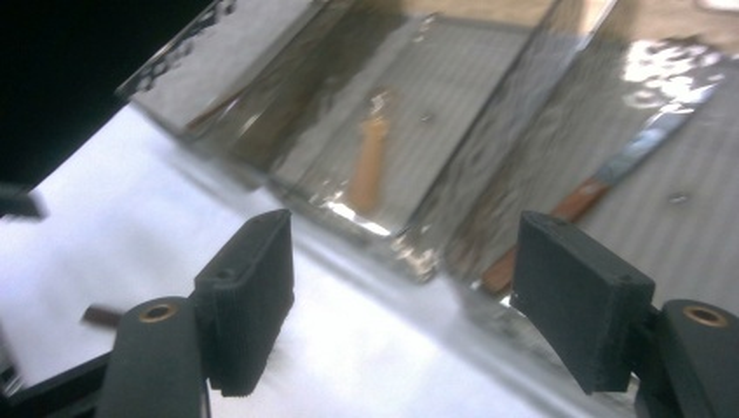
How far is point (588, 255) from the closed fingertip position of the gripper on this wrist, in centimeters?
5.1

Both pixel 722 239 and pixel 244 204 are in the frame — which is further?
pixel 244 204

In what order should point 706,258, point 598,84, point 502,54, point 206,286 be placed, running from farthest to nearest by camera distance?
point 502,54 → point 598,84 → point 706,258 → point 206,286

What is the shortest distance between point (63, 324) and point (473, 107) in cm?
40.5

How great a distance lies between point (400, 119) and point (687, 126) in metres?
0.202

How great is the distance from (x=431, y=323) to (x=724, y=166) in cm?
20.2

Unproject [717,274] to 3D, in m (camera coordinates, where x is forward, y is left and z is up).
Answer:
(0.202, -0.187, -0.035)

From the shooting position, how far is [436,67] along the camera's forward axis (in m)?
0.348

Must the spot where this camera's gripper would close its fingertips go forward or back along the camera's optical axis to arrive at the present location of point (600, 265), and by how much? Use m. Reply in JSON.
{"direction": "back", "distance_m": 0.041}

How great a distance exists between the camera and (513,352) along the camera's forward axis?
0.214 m

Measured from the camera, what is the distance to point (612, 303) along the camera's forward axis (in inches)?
2.61

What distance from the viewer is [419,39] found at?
375 millimetres

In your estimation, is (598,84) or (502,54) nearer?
(598,84)

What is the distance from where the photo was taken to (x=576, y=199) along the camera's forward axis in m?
0.239

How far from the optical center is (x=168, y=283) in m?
0.322

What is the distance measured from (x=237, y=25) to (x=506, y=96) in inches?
13.15

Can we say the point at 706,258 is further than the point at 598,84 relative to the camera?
No

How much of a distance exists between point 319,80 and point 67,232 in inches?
12.42

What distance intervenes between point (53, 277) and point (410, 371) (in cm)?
36.7

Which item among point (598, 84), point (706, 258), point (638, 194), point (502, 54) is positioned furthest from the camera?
point (502, 54)

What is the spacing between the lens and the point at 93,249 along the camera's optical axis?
14.72 inches

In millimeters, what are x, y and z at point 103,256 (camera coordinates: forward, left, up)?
(363, 256, -46)

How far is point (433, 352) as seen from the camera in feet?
0.748

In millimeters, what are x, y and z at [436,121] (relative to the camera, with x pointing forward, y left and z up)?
(316, -56, 74)

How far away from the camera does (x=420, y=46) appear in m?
0.369

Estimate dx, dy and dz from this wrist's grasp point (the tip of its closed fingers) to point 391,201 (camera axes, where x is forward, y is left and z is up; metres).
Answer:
(0.178, -0.008, 0.013)

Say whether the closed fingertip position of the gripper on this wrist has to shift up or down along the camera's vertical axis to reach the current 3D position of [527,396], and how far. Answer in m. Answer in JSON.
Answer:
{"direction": "down", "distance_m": 0.094}
